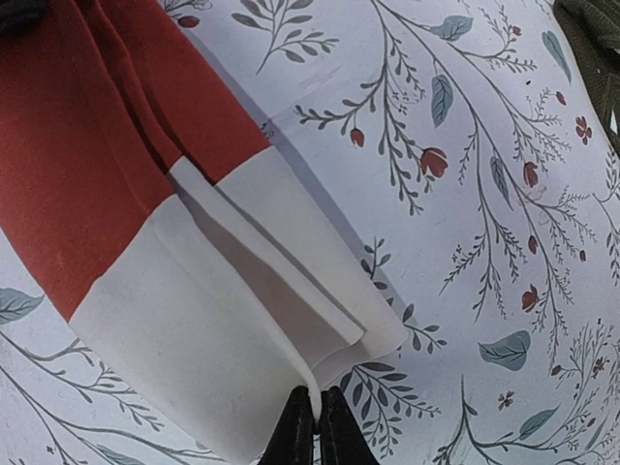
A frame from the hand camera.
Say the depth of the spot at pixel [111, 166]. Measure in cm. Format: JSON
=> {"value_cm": 8.1}
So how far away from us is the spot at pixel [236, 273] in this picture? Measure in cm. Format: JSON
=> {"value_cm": 9.1}
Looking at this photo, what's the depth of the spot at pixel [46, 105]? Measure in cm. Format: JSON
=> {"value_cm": 7.6}
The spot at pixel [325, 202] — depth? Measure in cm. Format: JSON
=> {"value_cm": 10.7}
